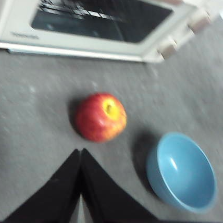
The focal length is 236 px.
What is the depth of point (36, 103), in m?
0.363
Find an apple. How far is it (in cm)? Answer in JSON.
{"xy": [100, 117], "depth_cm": 33.7}
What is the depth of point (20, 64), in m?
0.386
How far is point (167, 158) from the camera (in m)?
0.425
